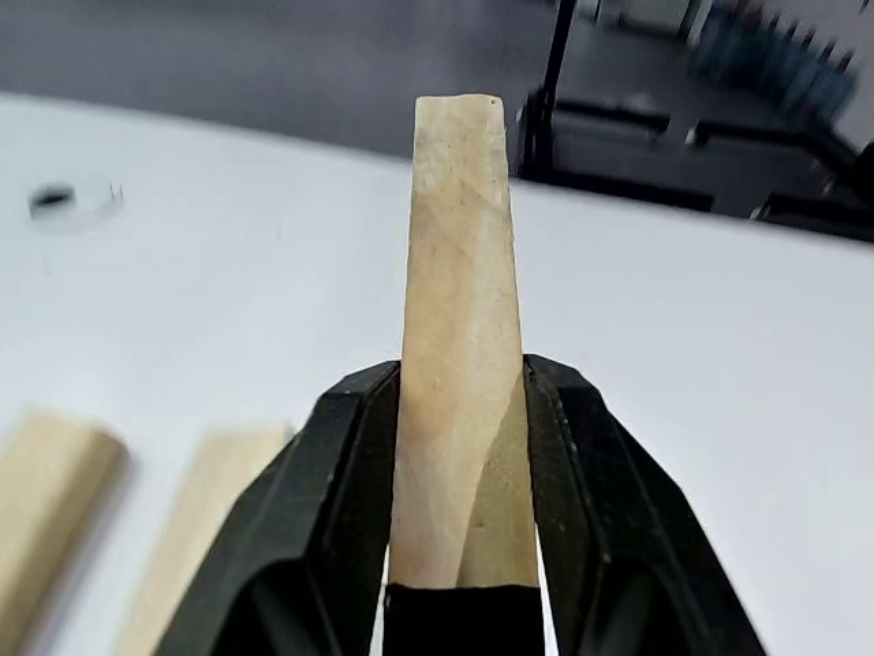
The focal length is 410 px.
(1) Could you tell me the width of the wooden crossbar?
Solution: Best guess: 2.8 centimetres.
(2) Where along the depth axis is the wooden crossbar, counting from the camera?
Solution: About 10.8 centimetres.
